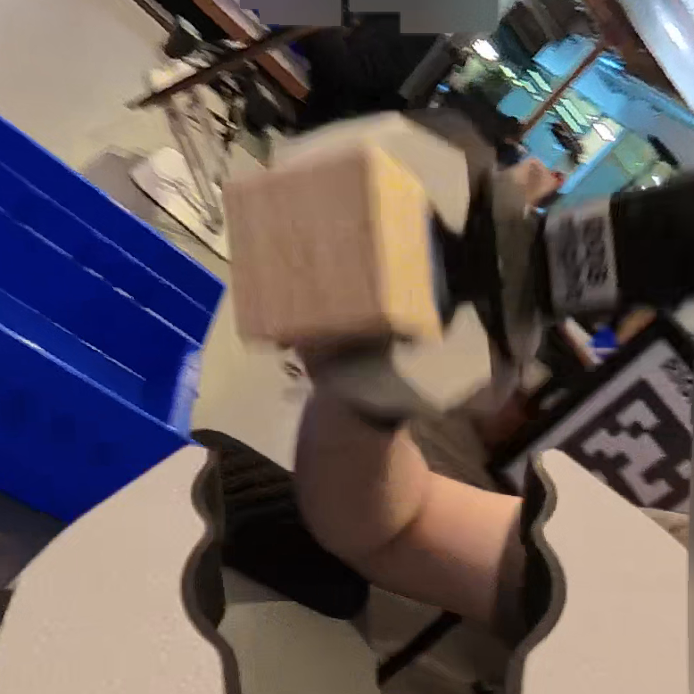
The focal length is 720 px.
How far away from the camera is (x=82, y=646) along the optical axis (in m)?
0.078

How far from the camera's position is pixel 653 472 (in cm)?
85.8

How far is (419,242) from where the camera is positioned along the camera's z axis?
0.182 metres

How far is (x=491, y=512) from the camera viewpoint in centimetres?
52.1

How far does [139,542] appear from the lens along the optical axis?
0.097 meters
